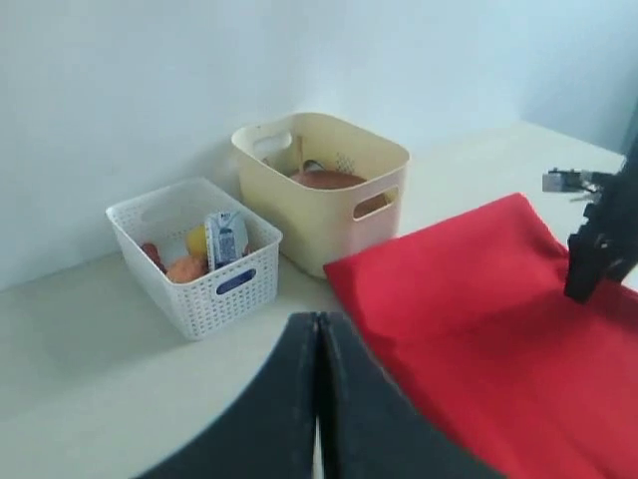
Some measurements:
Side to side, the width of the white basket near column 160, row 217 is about 175 millimetres.
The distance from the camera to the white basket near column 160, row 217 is 702 millimetres.
